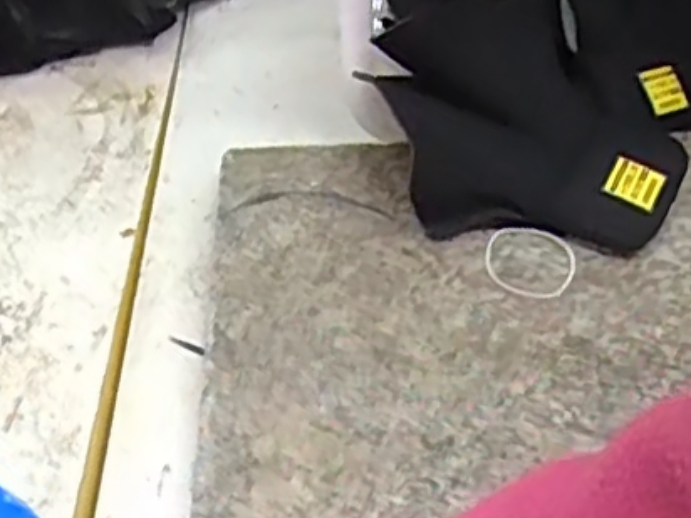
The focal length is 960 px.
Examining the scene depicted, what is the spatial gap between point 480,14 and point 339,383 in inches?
9.87

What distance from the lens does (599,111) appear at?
0.596m

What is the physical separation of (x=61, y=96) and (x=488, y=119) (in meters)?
0.325

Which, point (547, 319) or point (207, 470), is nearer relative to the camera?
point (207, 470)

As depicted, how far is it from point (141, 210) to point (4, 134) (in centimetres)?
13.8

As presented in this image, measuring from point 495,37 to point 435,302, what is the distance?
0.177 metres

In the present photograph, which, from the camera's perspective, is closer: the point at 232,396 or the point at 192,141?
the point at 232,396

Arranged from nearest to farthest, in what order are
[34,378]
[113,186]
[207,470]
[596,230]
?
[207,470]
[34,378]
[596,230]
[113,186]

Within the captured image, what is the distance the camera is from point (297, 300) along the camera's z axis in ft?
1.740

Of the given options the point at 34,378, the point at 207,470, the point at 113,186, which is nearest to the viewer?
the point at 207,470

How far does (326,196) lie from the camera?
58.5 centimetres

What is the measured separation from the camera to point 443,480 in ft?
1.475

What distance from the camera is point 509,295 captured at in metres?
0.529

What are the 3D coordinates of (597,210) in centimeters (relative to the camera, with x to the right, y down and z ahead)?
(14.6, -2.8, 55.7)

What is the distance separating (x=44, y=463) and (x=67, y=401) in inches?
1.57

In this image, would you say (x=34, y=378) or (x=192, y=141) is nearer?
(x=34, y=378)

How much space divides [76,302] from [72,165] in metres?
0.133

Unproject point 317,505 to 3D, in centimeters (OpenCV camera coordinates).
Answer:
(-1.3, 11.4, 44.2)

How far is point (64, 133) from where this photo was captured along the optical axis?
0.672 m

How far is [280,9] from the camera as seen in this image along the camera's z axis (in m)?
0.781

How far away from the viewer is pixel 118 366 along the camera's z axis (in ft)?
1.719

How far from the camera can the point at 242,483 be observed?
452mm

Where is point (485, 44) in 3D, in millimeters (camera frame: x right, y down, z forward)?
(86, -132, 597)
